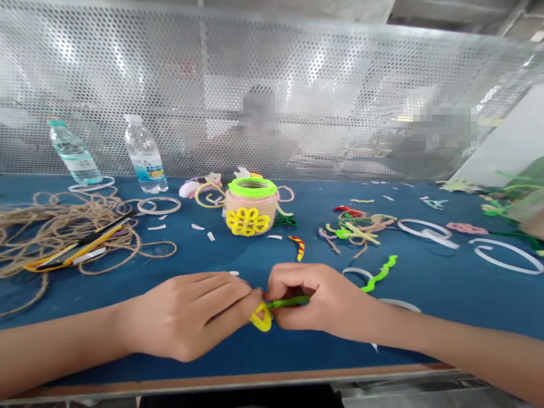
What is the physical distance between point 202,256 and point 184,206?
19.8 centimetres

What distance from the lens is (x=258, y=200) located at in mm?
271

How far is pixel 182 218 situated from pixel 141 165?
208 millimetres

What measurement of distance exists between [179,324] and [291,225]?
289 millimetres

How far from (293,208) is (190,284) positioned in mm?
353

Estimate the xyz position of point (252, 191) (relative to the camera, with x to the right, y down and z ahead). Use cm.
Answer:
(-3.0, -2.4, 26.9)

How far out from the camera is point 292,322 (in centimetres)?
14.7

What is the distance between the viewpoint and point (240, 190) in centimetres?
27.2

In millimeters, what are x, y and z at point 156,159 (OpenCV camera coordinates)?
(-287, -147, 421)

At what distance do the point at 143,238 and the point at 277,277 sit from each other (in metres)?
0.255

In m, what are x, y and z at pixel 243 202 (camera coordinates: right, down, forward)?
(-0.044, -0.003, 0.272)

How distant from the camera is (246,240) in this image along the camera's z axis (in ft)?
1.044

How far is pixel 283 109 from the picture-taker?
1097 millimetres

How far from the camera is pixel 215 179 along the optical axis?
1.758ft

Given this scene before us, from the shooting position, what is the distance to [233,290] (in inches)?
5.51

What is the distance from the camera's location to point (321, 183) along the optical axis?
0.688 metres

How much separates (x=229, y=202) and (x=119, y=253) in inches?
7.70

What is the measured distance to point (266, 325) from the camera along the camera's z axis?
14.0cm
